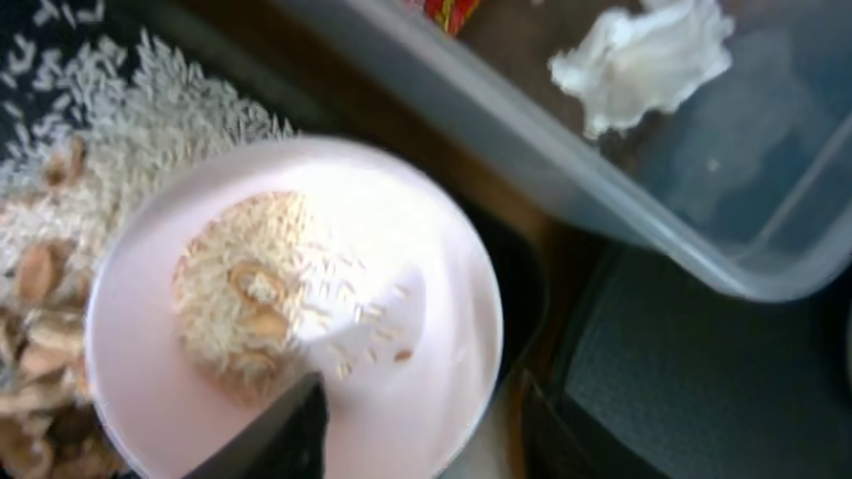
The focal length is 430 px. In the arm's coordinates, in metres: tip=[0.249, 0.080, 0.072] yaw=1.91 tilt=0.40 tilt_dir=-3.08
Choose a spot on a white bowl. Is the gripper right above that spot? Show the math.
White bowl: pixel (398, 347)
Spot straight below the gripper: (404, 319)
Gap right in the image ≈ -0.003 m
Gap up in the image ≈ -0.011 m
Image right, in the arm's axes = (cos(yaw), sin(yaw)) = (cos(1.91), sin(1.91)) = (-0.333, 0.943)
Image up, in the arm's axes = (-sin(yaw), cos(yaw)) = (-0.943, -0.333)
Move = gap right * image right + gap up * image up = -0.003 * (-0.333, 0.943) + (-0.011) * (-0.943, -0.333) = (0.011, 0.001) m
Goal = tip + move = (0.249, 0.080) + (0.011, 0.001) = (0.260, 0.081) m
Length of the move = sqrt(0.011^2 + 0.001^2) = 0.011 m
Lined up (within 0.02 m)? 0.011 < 0.02, so yes
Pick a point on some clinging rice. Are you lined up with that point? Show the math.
Clinging rice: pixel (246, 306)
Spot straight below the gripper: (404, 319)
Gap right in the image ≈ -0.057 m
Gap up in the image ≈ 0.004 m
Image right, in the arm's axes = (cos(yaw), sin(yaw)) = (cos(1.91), sin(1.91)) = (-0.333, 0.943)
Image up, in the arm's axes = (-sin(yaw), cos(yaw)) = (-0.943, -0.333)
Move = gap right * image right + gap up * image up = -0.057 * (-0.333, 0.943) + 0.004 * (-0.943, -0.333) = (0.015, -0.055) m
Goal = tip + move = (0.249, 0.080) + (0.015, -0.055) = (0.264, 0.025) m
Length of the move = sqrt(0.015^2 + (-0.055)^2) = 0.057 m
Lined up (within 0.02 m)? 0.057 >= 0.02, so no
